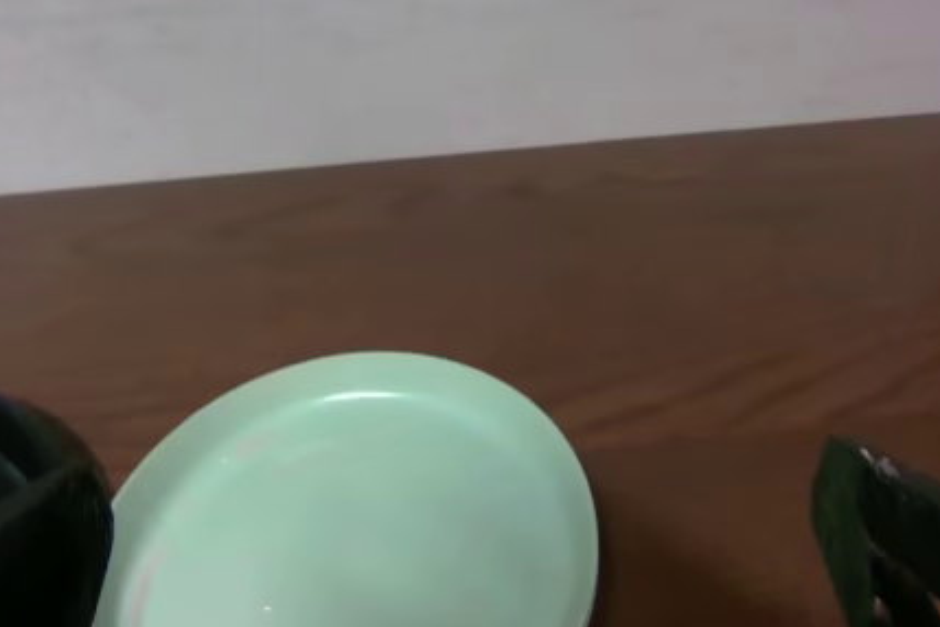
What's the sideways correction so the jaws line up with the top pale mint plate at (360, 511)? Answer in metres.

Left: 0.034 metres

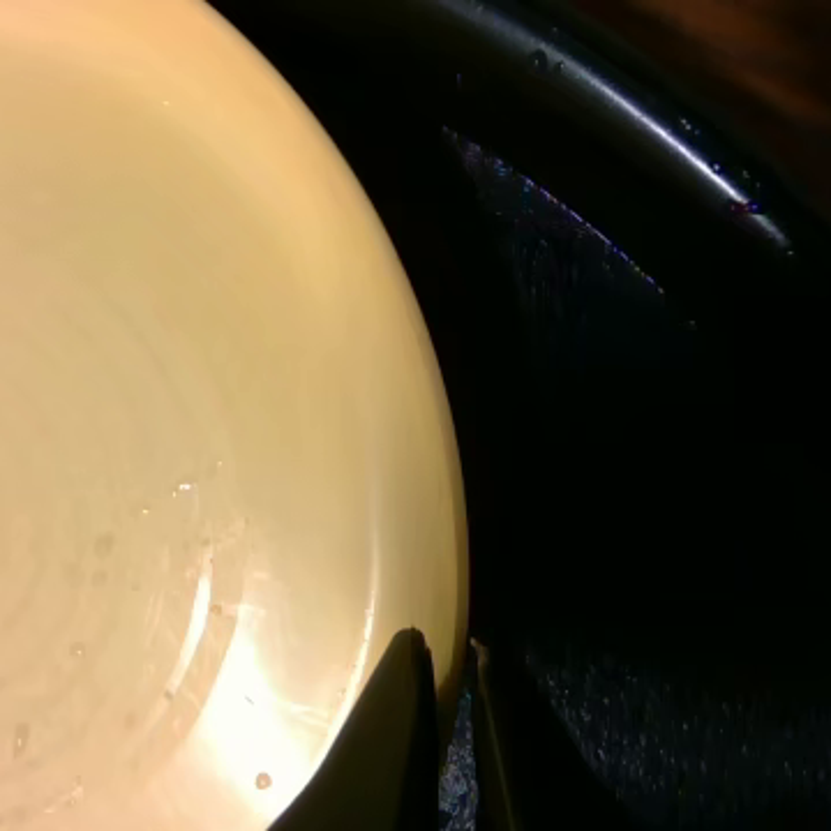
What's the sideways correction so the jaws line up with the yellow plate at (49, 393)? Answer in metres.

Left: 0.060 metres

